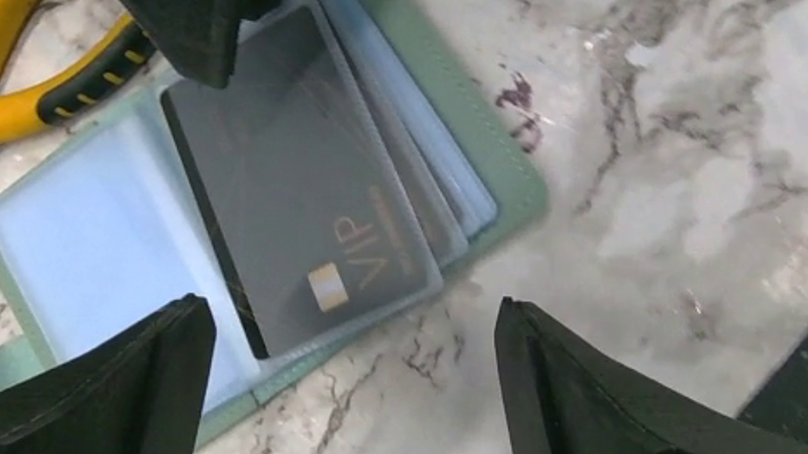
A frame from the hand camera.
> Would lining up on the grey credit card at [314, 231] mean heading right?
No
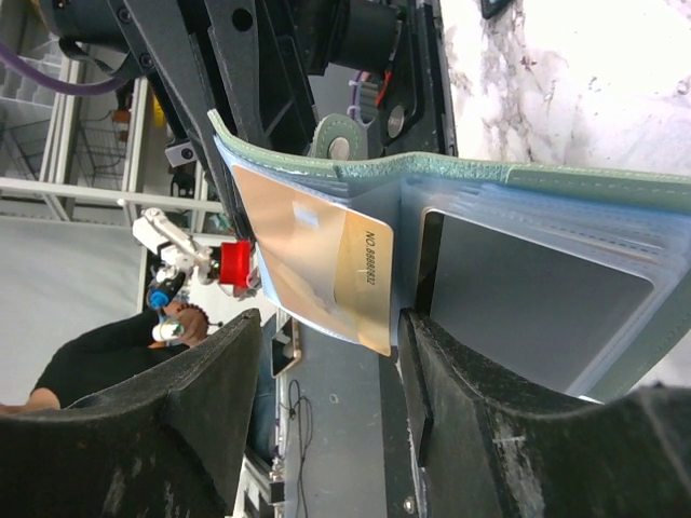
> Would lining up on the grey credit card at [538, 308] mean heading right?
Yes
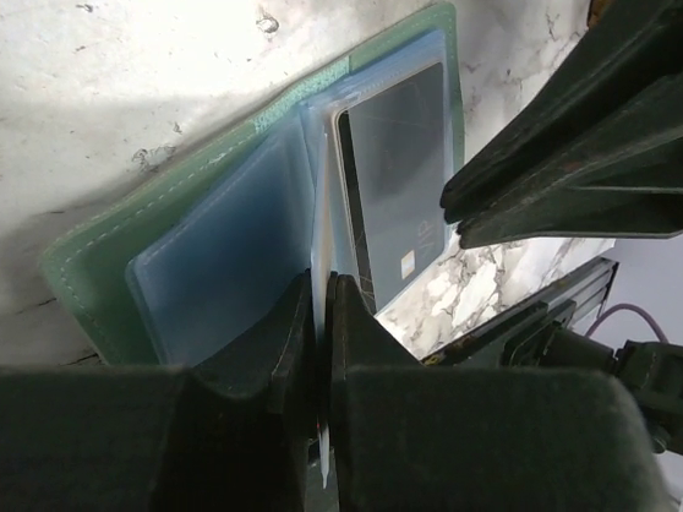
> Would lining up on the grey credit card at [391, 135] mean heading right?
Yes
